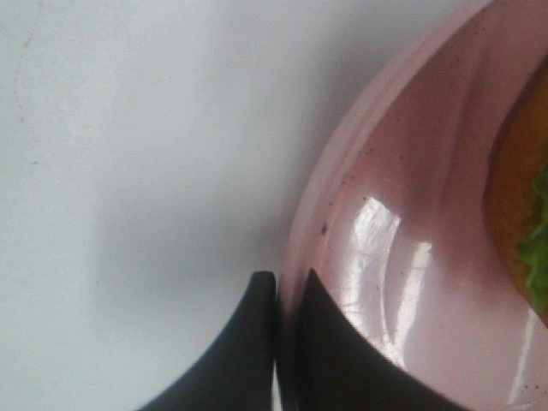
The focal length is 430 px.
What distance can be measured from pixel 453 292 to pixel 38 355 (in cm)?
14.2

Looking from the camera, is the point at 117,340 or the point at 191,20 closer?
the point at 191,20

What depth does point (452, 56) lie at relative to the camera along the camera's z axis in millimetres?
128

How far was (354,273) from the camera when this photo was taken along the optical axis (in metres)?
0.13

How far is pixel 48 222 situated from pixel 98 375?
0.188 ft

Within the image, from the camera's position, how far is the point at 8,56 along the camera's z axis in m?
0.12

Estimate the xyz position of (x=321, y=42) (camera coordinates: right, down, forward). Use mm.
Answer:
(14, -45, 130)

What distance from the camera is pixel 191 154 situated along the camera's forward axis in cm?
13.4

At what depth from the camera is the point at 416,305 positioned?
0.15 m

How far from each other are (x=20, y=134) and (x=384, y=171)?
10.9 cm

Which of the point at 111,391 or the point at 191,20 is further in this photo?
the point at 111,391

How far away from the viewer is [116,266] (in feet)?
0.47

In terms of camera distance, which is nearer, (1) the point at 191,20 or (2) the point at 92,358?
(1) the point at 191,20

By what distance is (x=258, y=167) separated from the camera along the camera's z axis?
0.14 meters

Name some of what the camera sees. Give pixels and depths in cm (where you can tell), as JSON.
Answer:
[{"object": "round pink plate", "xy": [410, 215], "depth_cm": 13.9}, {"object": "burger", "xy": [524, 197]}]

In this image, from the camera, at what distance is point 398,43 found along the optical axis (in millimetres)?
136

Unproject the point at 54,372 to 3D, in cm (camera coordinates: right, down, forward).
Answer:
(-7.5, 6.2, 14.8)

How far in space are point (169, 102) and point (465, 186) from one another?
0.319ft
